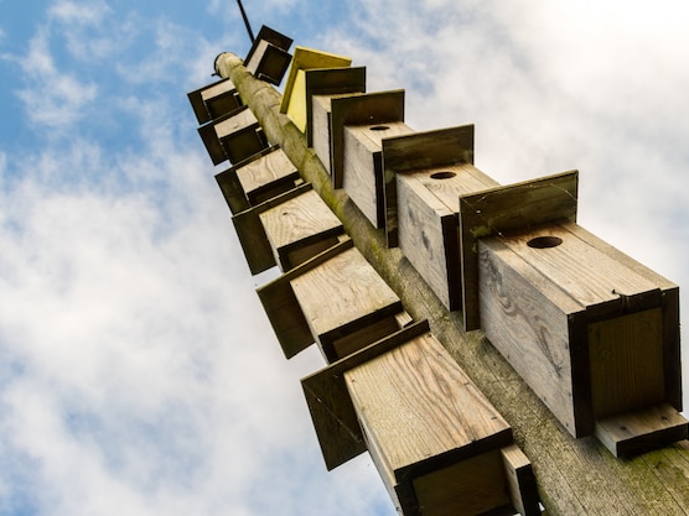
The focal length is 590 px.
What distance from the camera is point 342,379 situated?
181cm

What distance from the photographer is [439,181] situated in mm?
1925

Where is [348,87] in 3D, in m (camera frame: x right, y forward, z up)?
(0.02, 3.20, 0.92)

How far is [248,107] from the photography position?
202 inches

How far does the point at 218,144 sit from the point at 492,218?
4663 millimetres

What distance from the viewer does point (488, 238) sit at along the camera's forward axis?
5.00ft

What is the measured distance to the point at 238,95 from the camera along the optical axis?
6.03 meters

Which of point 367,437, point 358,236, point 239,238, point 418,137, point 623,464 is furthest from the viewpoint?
point 239,238

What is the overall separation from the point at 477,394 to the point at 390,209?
29.8 inches

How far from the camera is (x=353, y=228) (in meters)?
2.66

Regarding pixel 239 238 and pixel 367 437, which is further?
pixel 239 238

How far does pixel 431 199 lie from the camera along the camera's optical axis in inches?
68.7

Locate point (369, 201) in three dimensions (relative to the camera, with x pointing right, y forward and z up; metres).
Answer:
(0.09, 2.21, 0.21)

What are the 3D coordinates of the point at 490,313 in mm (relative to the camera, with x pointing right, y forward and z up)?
(382, 1545, -146)

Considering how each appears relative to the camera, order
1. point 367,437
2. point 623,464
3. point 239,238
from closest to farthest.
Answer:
point 623,464, point 367,437, point 239,238

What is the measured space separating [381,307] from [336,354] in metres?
0.24

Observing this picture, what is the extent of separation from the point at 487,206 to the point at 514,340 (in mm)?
347

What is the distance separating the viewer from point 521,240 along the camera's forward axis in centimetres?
150

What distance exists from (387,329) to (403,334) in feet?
0.86

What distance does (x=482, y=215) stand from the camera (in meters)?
1.51

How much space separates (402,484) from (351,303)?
2.63 feet

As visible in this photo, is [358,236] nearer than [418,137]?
No

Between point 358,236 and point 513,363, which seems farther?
point 358,236
